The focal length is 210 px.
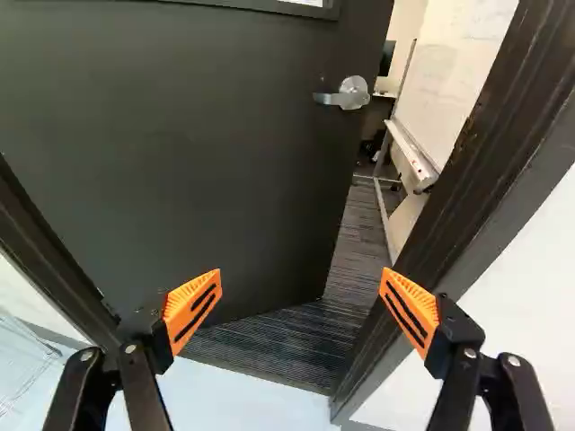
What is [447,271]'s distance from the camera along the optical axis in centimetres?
26.4

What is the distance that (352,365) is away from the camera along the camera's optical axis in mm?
579

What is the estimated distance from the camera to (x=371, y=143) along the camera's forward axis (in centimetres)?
242.6

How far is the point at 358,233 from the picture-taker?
1666 mm

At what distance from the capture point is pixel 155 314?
11.8cm

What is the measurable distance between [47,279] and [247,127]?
732 millimetres

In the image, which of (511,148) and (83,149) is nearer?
(511,148)

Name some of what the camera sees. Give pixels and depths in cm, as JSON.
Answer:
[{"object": "partly open black door", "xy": [181, 153], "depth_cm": 54.8}]

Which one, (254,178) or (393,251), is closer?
(254,178)

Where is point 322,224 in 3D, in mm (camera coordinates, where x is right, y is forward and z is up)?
(111, 844, 0)

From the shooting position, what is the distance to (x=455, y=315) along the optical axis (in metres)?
0.119

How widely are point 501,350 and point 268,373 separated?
2.763 feet

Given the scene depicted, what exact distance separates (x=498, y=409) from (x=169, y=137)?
65.5 cm

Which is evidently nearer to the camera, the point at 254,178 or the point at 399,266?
the point at 399,266

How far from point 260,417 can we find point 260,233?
27.96 inches

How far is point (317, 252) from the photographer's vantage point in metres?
0.942

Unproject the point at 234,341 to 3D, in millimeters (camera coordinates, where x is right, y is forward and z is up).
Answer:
(-280, 990, -544)

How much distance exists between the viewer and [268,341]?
3.281ft
